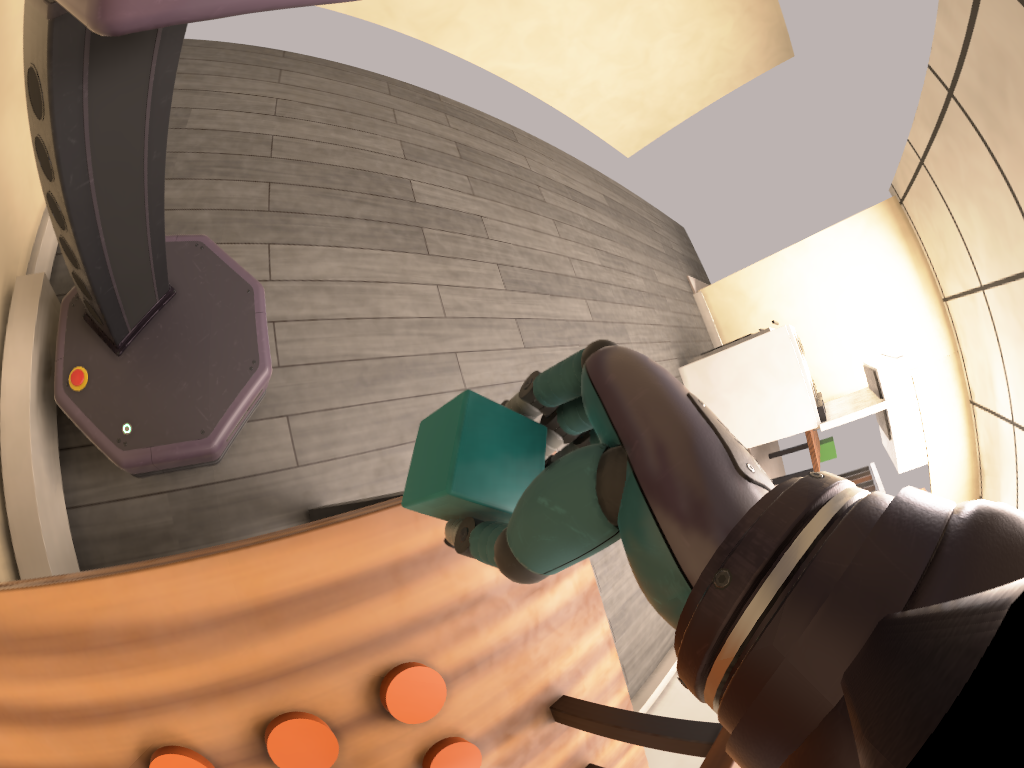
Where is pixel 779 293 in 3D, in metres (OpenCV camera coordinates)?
(2.698, -0.913, 3.170)

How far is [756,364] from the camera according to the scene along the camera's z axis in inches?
91.85

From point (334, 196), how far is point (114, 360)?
1006 millimetres

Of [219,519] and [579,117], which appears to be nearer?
[219,519]

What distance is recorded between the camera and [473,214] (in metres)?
1.712

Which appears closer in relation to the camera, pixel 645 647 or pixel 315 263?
pixel 315 263

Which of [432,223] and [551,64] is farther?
[551,64]

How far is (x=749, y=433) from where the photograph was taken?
2409 millimetres

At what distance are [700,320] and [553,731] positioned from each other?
160.52 inches

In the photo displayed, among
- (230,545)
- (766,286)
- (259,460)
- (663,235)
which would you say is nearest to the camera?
(230,545)

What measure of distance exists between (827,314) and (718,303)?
3.970ft

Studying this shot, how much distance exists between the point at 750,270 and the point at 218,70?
4480mm

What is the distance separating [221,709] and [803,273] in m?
4.354

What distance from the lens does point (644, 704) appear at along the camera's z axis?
4.240 feet

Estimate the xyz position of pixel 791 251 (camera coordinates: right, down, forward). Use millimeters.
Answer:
(2804, -1329, 3002)

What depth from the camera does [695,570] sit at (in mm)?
64

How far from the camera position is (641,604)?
1.627m

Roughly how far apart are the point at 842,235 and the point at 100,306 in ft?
15.261

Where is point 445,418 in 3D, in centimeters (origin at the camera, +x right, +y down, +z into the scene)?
(-2.9, 1.5, 16.3)

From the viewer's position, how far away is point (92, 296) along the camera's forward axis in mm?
326

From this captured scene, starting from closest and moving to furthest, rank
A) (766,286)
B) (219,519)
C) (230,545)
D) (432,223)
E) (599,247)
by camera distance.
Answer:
(230,545) → (219,519) → (432,223) → (599,247) → (766,286)

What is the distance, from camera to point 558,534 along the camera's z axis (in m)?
0.099

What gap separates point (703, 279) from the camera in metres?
4.500
